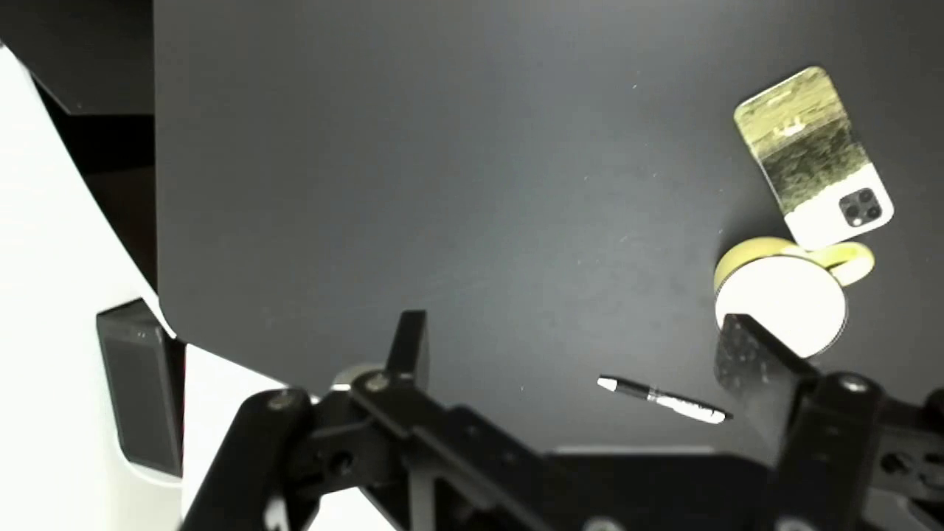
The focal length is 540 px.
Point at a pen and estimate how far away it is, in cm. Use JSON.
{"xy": [663, 400], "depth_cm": 58.1}
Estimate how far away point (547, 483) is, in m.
0.08
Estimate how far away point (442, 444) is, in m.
0.09
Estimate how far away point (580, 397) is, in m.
0.61
